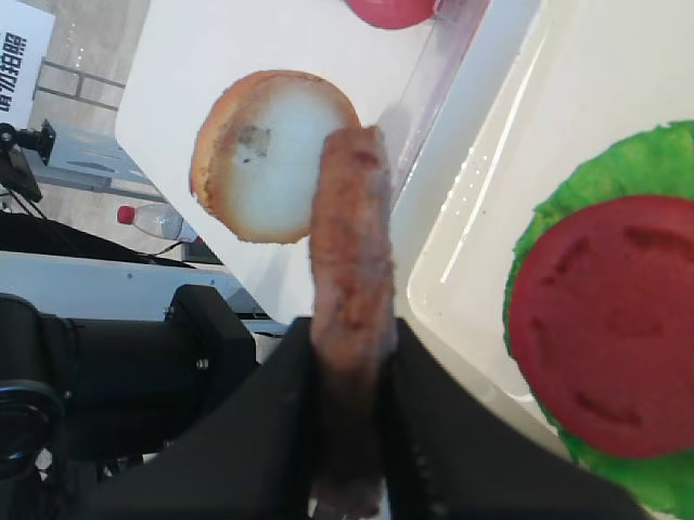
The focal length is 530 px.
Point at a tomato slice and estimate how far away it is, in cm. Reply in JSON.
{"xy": [603, 297], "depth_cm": 17.9}
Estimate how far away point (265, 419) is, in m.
0.08
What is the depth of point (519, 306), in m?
0.20
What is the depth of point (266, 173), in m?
0.27
